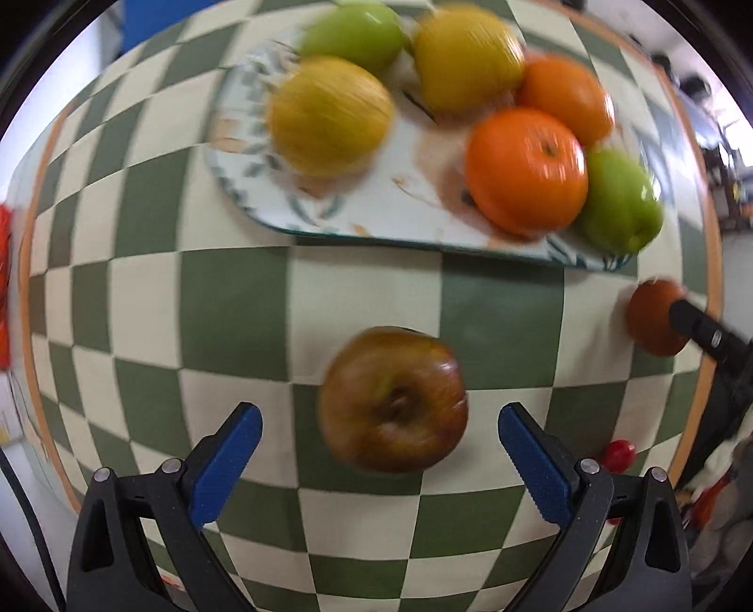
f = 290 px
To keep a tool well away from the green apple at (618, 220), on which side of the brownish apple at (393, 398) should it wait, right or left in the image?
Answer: left
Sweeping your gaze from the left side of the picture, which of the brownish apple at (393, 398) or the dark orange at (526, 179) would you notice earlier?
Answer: the brownish apple
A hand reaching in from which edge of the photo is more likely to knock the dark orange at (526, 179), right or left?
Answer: right
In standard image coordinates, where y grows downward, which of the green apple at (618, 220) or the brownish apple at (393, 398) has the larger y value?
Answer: the brownish apple
